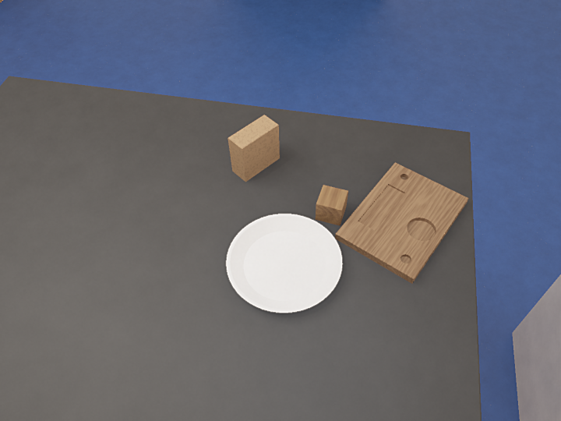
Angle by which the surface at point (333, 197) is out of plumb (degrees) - 90 degrees
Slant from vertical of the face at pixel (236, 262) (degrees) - 56 degrees
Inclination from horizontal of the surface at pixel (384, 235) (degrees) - 0 degrees
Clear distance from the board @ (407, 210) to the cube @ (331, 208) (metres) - 0.006m
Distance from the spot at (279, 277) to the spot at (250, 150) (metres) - 0.197m
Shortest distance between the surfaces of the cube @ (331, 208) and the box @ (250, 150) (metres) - 0.109m
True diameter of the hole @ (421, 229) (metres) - 0.041m
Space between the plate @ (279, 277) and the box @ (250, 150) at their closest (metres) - 0.086m
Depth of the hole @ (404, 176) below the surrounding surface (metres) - 0.007m
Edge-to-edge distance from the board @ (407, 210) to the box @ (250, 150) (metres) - 0.159m
